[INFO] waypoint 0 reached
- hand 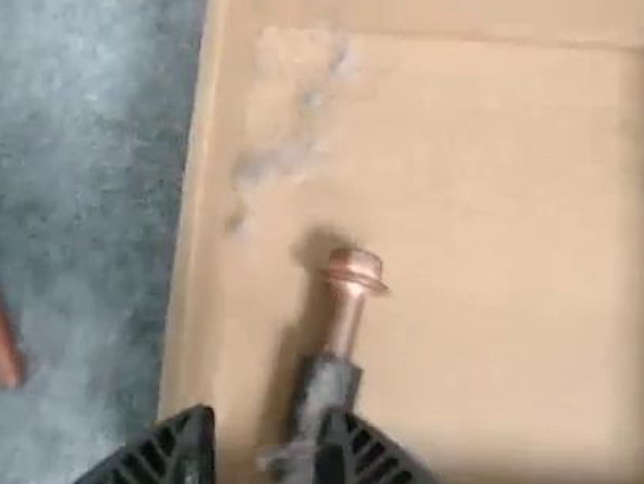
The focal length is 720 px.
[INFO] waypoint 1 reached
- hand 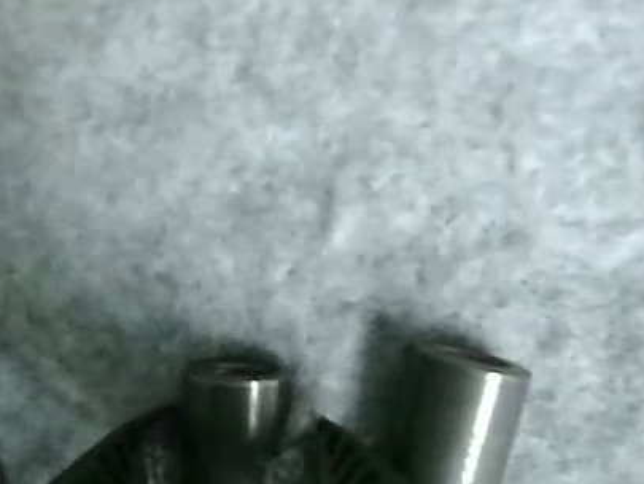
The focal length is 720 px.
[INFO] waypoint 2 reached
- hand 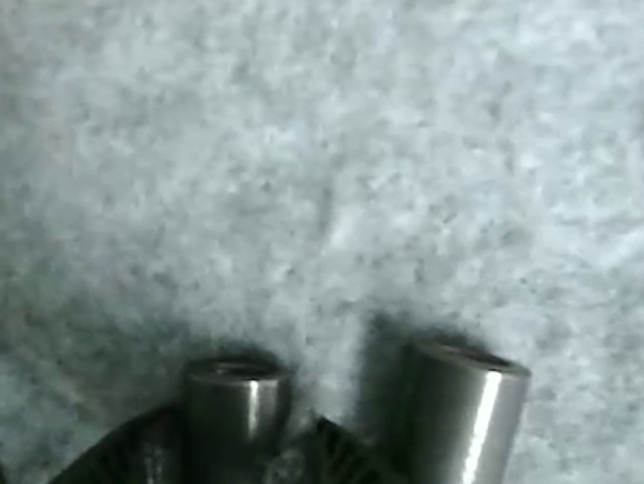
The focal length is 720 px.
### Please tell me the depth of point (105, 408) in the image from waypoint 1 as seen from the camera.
0.113 m

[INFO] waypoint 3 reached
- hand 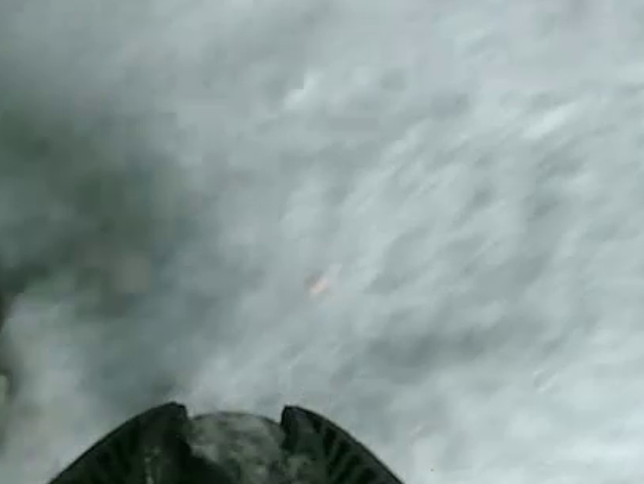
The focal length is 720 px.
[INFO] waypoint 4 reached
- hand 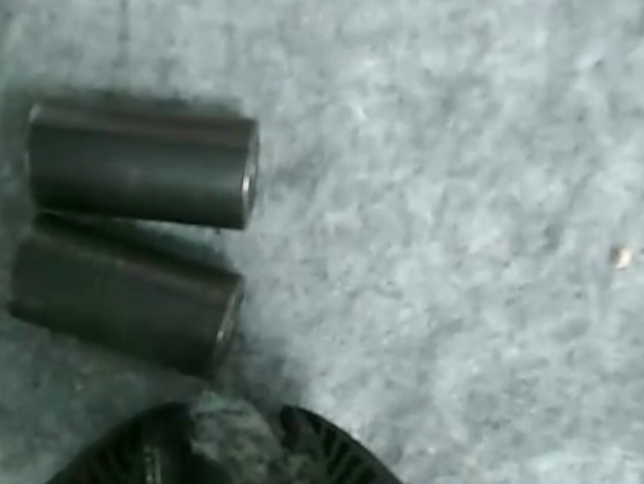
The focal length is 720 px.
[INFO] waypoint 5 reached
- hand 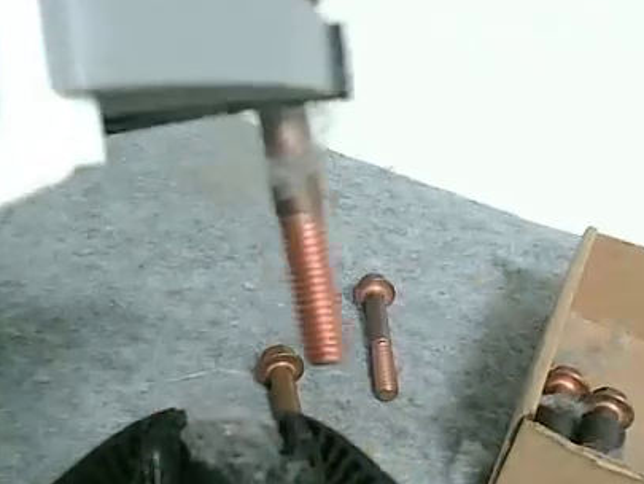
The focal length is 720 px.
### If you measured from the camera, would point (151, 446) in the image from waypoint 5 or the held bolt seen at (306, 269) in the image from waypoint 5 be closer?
Point (151, 446) in the image from waypoint 5

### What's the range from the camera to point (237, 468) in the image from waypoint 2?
0.100 m

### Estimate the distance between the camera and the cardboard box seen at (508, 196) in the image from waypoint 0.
0.222 m

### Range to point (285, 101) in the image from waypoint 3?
0.135 m

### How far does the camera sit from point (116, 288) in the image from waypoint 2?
0.111 m

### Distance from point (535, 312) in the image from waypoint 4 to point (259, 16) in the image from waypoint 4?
0.066 m

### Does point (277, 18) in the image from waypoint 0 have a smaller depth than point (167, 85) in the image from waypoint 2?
No

